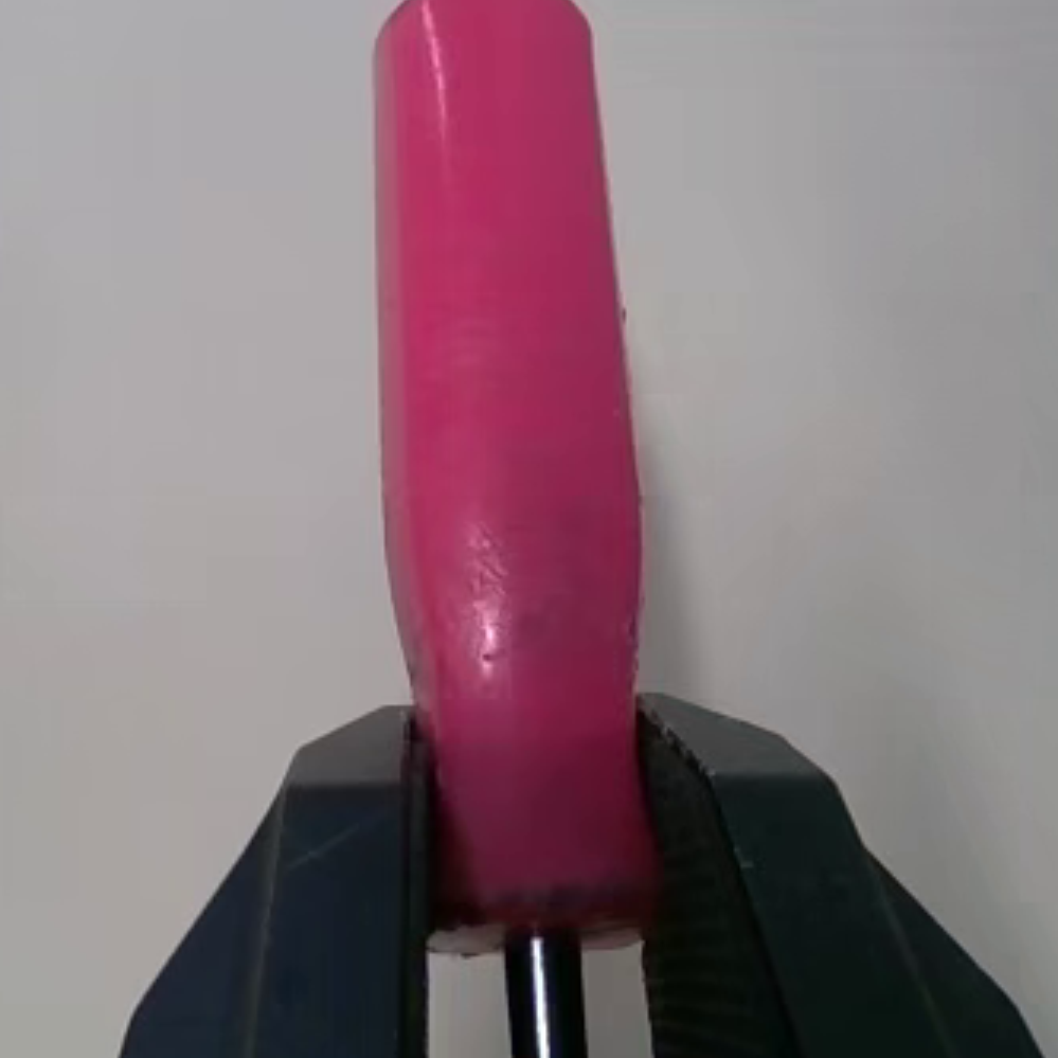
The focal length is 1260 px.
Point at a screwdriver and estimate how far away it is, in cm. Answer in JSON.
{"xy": [513, 513], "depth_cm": 9.3}
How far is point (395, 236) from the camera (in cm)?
10.8
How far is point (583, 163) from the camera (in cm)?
10.6
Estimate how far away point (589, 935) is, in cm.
8.8
